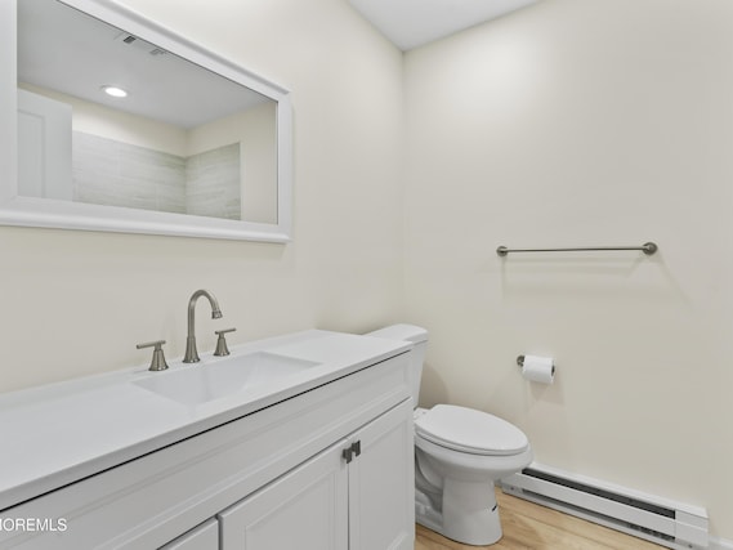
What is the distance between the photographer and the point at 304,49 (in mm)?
1594

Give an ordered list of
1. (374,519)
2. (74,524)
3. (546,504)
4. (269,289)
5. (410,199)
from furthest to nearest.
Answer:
1. (410,199)
2. (546,504)
3. (269,289)
4. (374,519)
5. (74,524)

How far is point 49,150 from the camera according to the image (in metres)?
0.88

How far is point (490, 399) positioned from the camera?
6.65 ft

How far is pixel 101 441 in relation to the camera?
60cm

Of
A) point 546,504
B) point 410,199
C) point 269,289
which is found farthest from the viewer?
point 410,199

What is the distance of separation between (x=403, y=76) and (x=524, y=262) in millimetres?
1337

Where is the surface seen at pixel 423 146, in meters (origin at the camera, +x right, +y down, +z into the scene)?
(0.33, -0.76, 2.24)

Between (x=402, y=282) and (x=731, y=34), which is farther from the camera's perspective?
(x=402, y=282)

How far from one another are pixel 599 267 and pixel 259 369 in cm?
155

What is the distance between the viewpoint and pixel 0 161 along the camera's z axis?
0.79 meters

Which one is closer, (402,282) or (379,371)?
(379,371)

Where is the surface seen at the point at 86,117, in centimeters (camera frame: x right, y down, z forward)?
(-73, -41, 94)

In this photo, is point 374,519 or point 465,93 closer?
point 374,519

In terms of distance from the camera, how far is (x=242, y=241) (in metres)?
1.34

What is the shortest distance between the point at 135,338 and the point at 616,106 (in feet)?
6.91

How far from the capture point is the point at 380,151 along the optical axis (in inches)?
82.7

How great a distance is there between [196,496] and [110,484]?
0.56 ft

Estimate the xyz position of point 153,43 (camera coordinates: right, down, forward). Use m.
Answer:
(-0.62, -0.67, 1.07)

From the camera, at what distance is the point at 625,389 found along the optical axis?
1720 mm

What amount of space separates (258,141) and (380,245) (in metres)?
0.92

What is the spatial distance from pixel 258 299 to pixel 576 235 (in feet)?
4.85

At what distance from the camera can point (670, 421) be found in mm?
1635
